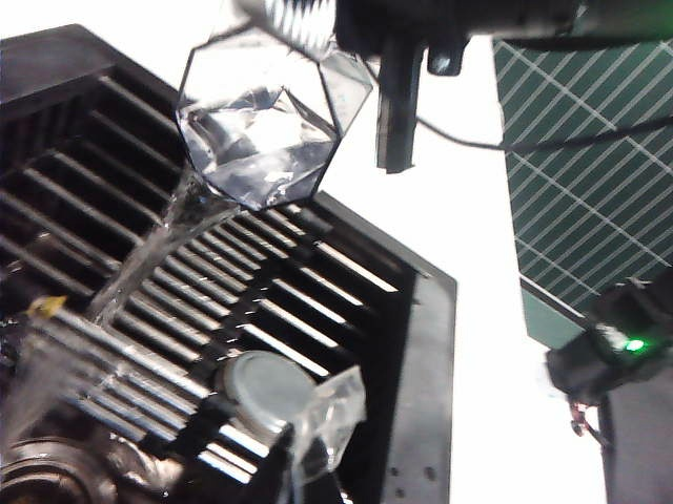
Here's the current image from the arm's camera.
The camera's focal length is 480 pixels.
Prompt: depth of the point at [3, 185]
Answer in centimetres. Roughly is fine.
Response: 34

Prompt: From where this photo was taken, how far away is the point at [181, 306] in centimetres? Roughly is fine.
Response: 35

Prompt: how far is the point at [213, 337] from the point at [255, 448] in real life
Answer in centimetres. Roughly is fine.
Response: 9

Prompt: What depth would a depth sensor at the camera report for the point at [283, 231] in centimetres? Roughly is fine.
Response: 41

